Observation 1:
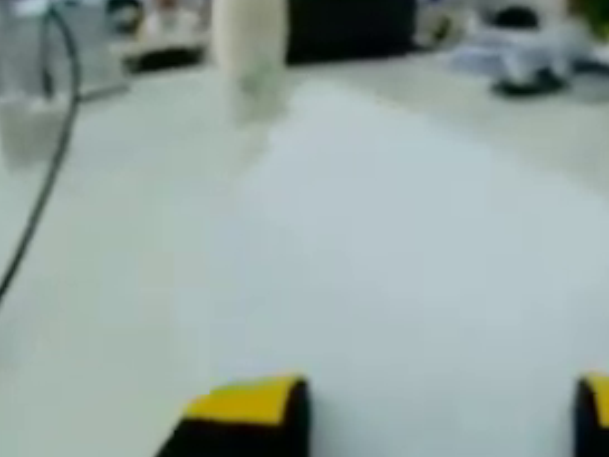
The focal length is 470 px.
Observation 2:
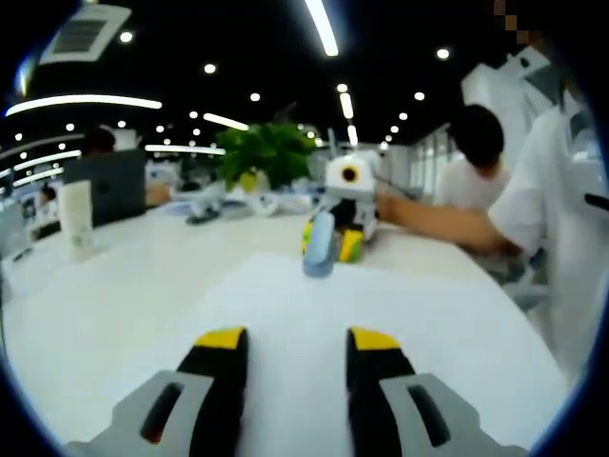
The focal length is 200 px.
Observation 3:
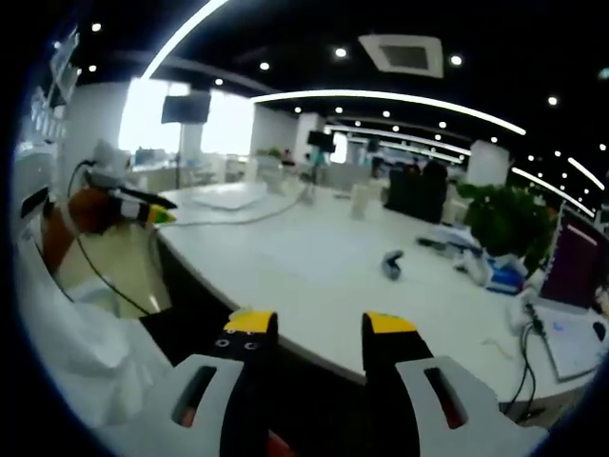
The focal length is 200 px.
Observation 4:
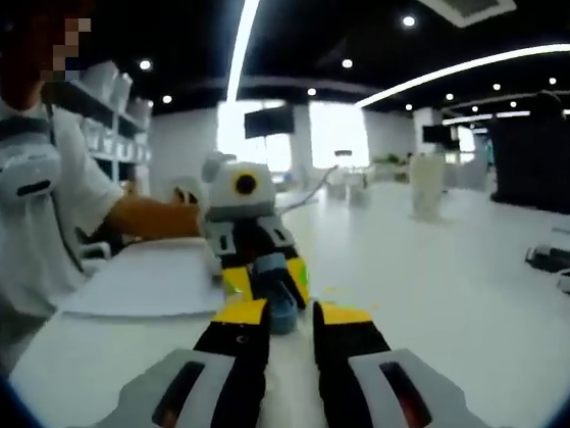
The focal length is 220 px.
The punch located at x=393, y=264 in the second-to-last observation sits 40 centimetres from the camera.
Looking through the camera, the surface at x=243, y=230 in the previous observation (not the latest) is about 52 centimetres away.
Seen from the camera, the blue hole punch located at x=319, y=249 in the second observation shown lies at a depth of 19 centimetres.
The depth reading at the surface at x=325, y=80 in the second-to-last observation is 388 centimetres.
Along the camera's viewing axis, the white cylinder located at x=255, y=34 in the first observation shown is 41 centimetres out.
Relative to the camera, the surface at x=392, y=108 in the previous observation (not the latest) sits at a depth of 488 centimetres.
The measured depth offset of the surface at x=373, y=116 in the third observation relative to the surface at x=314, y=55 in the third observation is 264 centimetres.
